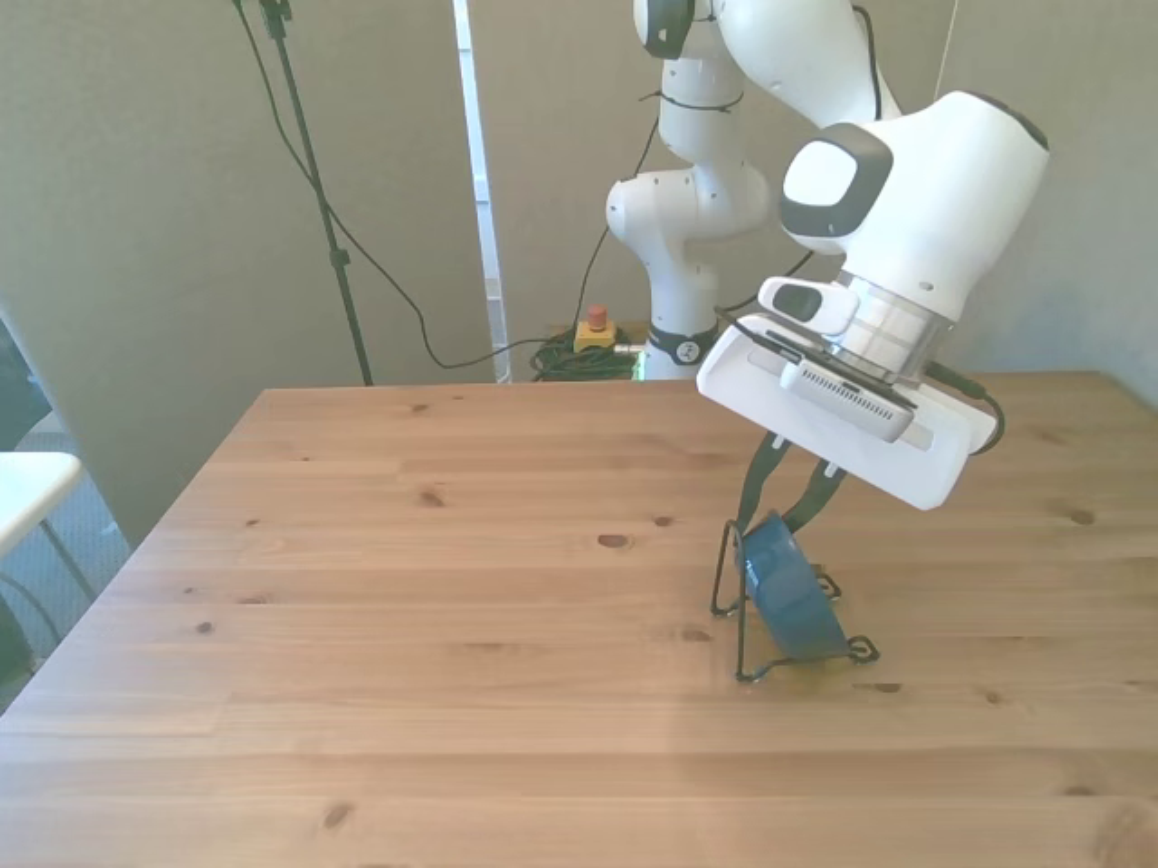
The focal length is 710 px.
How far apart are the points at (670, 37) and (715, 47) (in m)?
0.055
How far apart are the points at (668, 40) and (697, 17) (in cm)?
3.8
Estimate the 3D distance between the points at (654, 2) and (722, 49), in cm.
9.4
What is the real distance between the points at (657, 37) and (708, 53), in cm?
6.4
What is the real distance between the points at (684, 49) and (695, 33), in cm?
2.5
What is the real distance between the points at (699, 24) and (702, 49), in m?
0.034
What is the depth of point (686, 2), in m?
0.734
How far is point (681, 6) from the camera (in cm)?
74.1
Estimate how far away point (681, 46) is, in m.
0.785
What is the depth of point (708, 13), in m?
0.747
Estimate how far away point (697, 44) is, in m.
0.785
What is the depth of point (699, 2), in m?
0.744
